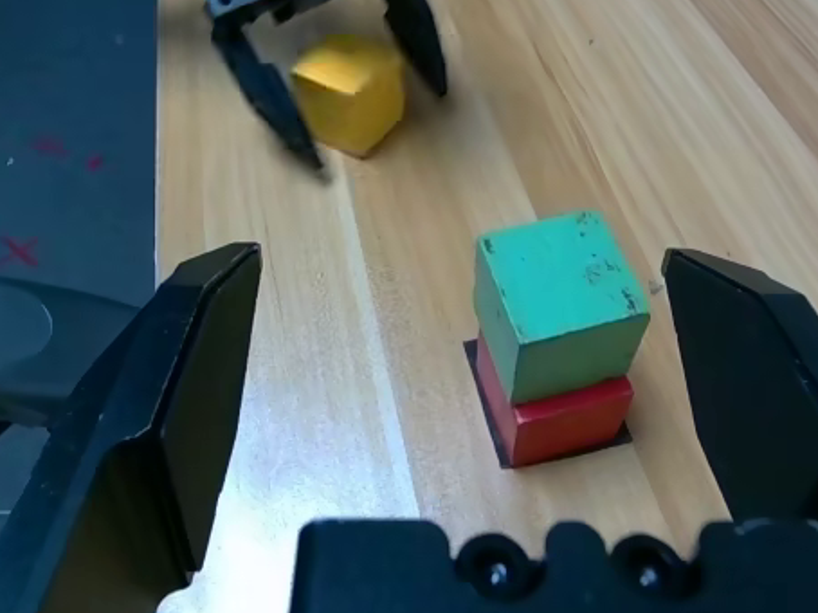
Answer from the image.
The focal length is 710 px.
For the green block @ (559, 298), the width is 5.1 centimetres.
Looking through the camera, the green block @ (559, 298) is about 19.9 centimetres away.
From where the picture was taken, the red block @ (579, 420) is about 22.8 centimetres away.
